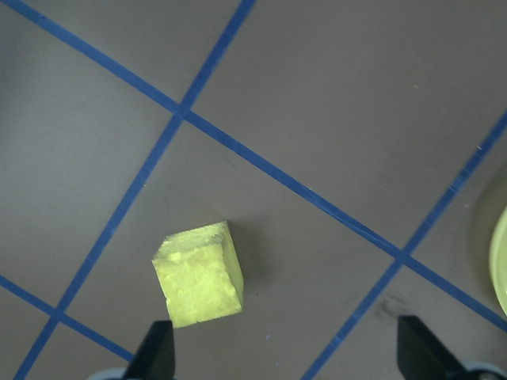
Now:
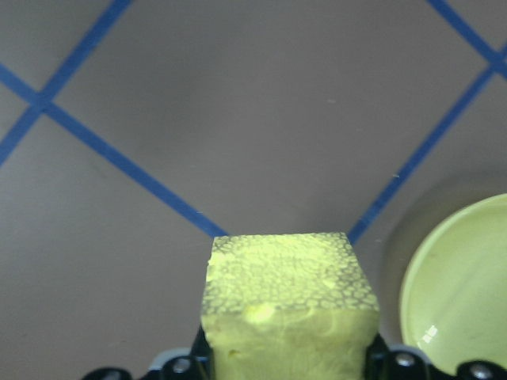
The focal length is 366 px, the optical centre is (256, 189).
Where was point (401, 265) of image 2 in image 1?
[488, 226]
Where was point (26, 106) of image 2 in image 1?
[171, 115]
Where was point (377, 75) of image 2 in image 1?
[461, 59]
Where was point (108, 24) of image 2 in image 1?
[230, 42]
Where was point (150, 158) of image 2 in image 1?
[267, 149]
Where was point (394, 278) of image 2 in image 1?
[481, 238]
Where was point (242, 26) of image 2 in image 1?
[339, 30]
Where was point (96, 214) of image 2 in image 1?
[228, 196]
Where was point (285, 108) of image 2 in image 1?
[379, 97]
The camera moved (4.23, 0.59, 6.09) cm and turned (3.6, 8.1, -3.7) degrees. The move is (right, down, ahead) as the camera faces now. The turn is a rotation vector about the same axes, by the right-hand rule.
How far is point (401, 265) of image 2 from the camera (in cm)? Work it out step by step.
Same point in image 1: (488, 226)
Lens distortion: small
With the camera's turn undone = (488, 226) rotated by (-3.6, -8.1, 3.7) degrees = (419, 258)
Shift in x = 419 - 401 = 18 px
Pixels from centre = 419 - 256 = 163 px
Depth = (focal length * move right - pixels from centre * move ahead) / shift = (366 * 4.23 - 163 * 6.09) / 18 = (1548.18 - 992.67) / 18 = 555.51 / 18 = 30.9 cm
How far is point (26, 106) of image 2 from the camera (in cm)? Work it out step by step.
Same point in image 1: (171, 115)
Lens distortion: small
With the camera's turn undone = (171, 115) rotated by (-3.6, -8.1, 3.7) degrees = (120, 129)
Shift in x = 120 - 26 = 94 px
Pixels from centre = 120 - 256 = -136 px
Depth = (focal length * move right - pixels from centre * move ahead) / shift = (366 * 4.23 - (-136) * 6.09) / 94 = (1548.18 - (-828.24)) / 94 = 2376.42 / 94 = 25.3 cm
